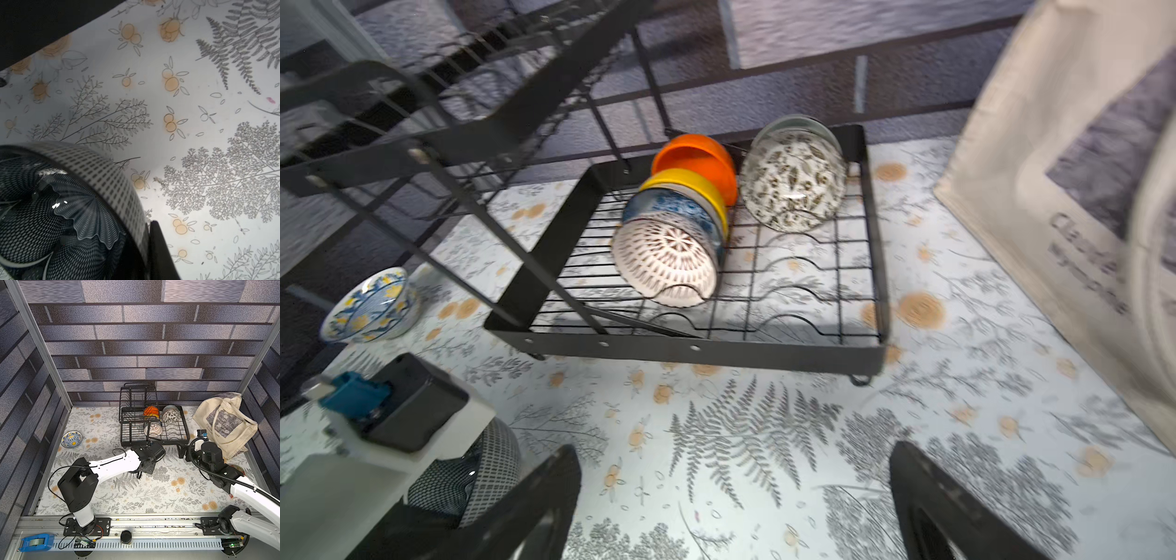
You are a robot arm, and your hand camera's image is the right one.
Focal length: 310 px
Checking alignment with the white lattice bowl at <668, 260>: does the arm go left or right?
left

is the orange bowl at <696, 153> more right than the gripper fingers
no

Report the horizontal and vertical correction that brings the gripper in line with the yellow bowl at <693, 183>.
left 4.3 cm, up 2.7 cm

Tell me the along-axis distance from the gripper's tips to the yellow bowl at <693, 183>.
about 27.9 cm

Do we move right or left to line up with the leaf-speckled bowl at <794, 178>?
right

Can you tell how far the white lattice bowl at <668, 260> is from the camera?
about 38.2 cm

